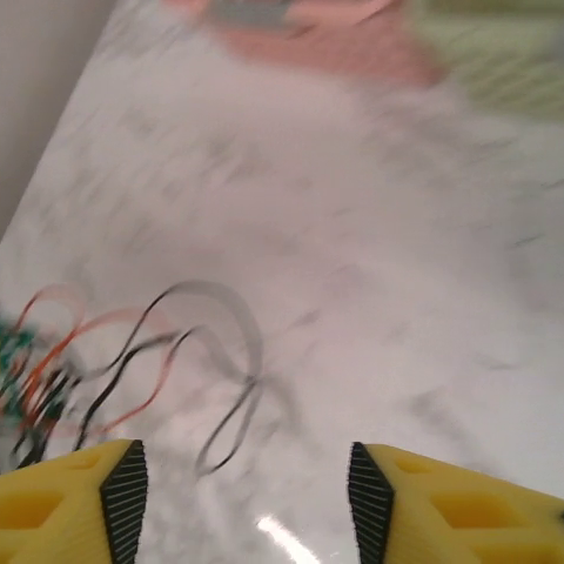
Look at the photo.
> Is the gripper located left or right of the pale green basket located at (521, 53) in the camera view?
Left
> Which horizontal direction in the frame should the gripper slide to get away from the pink basket located at (358, 38)?
Left
